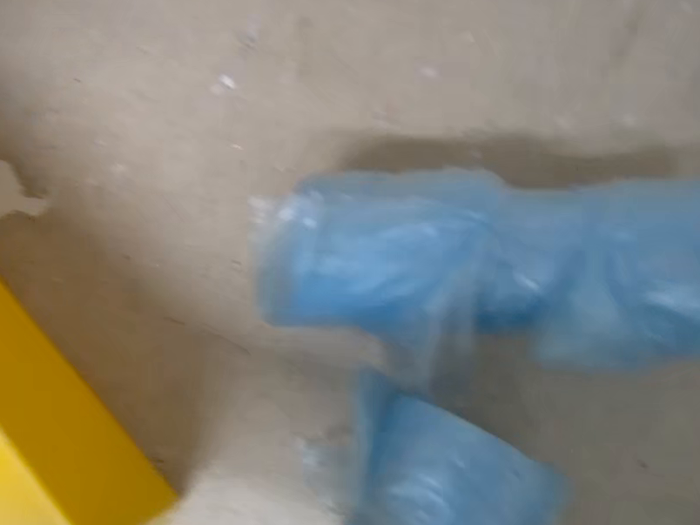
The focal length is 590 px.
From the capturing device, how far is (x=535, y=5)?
0.185 metres

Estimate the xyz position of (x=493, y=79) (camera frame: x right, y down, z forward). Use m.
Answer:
(0.038, -0.048, 0.181)

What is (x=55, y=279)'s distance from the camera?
0.587 ft

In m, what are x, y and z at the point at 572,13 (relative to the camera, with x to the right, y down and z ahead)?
(0.060, -0.065, 0.184)

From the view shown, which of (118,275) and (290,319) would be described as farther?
(118,275)

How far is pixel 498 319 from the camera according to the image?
13.9cm

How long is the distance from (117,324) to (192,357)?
27 mm

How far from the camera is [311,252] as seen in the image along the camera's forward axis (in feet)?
0.440

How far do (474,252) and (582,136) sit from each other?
2.38 inches

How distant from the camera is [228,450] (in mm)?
165

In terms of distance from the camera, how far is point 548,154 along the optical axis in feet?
0.578

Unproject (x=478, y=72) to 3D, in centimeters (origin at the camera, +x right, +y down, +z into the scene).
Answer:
(3.5, -5.0, 18.2)

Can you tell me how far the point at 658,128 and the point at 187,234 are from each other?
133mm

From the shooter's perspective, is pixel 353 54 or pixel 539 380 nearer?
pixel 539 380

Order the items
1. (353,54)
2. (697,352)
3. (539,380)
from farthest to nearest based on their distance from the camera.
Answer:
(353,54)
(539,380)
(697,352)

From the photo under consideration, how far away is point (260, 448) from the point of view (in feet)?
0.541

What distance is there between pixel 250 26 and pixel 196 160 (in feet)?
0.146

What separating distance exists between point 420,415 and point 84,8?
0.171m

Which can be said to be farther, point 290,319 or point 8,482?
point 8,482

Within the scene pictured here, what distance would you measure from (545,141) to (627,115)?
0.021m

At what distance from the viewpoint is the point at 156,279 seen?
6.95 inches

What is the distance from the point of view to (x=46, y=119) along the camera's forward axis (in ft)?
0.624

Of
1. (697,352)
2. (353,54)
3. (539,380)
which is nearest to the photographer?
(697,352)
